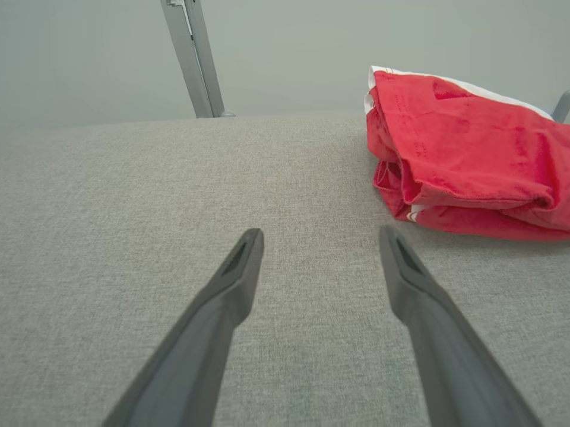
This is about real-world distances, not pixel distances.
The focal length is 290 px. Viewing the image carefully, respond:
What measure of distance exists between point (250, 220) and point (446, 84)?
19.2 cm

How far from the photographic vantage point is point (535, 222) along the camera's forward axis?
16.9 centimetres

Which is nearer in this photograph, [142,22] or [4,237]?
[4,237]

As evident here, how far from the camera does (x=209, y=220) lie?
23.0cm

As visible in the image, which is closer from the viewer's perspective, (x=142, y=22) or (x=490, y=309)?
(x=490, y=309)

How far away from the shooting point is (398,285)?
0.081m

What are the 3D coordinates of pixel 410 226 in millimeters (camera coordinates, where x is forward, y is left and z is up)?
(212, -94, -10)

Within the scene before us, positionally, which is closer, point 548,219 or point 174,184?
point 548,219

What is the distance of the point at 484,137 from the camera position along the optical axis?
0.187m

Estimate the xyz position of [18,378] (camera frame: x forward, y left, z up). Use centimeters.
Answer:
(16.3, 14.5, -9.0)

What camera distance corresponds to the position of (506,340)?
0.148m

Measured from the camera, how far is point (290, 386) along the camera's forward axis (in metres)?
0.141

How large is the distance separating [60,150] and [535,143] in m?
0.471

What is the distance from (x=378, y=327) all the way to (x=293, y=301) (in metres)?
0.049

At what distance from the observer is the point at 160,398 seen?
5.6 cm

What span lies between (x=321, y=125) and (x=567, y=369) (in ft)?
0.933

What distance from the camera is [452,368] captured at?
0.058 m

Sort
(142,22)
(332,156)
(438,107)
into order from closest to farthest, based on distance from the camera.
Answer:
(438,107), (332,156), (142,22)

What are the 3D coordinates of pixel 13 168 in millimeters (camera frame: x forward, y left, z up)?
(344, 307, 51)

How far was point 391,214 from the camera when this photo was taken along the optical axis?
0.214 meters

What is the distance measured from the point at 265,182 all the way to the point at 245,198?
25mm

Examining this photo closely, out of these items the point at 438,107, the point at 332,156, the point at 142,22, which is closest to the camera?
the point at 438,107

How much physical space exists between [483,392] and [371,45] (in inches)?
28.20
